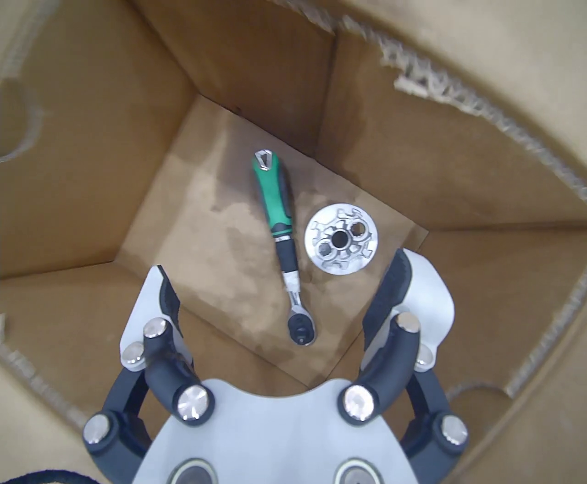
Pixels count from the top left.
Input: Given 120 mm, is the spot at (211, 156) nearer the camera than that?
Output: no
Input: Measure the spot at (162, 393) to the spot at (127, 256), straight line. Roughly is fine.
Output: 249 mm
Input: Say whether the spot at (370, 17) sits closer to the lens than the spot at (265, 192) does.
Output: yes
